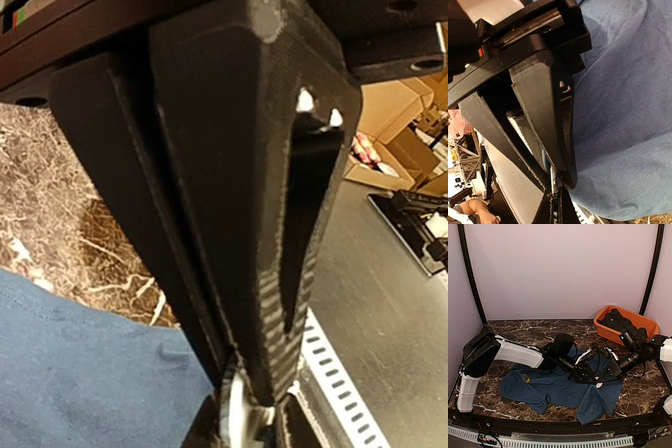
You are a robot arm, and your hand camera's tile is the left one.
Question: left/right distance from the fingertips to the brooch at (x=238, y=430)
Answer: Left: 3 millimeters.

